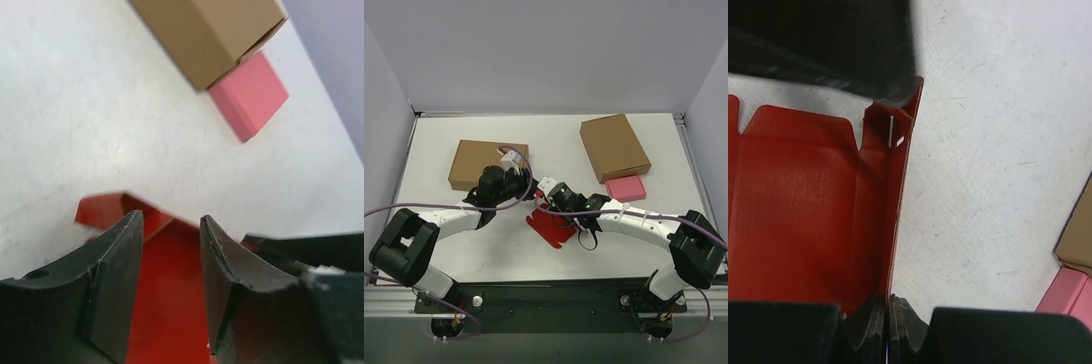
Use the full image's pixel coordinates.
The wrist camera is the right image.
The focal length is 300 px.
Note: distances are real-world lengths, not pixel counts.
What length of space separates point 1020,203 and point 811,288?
18.2 cm

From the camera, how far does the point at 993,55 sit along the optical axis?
25.4cm

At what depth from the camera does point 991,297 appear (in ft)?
0.821

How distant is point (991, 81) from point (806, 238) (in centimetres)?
19.1

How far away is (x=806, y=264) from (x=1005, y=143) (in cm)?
18.4

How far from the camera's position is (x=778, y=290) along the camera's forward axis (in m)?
0.190

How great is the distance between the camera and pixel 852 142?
0.207m

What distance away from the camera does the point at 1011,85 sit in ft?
0.857

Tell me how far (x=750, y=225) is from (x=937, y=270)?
0.137m

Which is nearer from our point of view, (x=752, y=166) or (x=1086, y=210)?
(x=752, y=166)

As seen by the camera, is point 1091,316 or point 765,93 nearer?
point 765,93

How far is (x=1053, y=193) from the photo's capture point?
279 millimetres

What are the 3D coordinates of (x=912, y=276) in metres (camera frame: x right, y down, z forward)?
(0.001, 0.070, 0.222)

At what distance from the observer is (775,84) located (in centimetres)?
18.4

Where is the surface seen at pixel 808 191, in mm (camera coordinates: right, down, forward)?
(-68, 6, 195)

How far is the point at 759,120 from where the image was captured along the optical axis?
18.2 cm

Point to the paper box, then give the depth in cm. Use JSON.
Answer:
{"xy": [781, 213], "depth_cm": 18.8}

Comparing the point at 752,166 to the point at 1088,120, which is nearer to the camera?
the point at 752,166
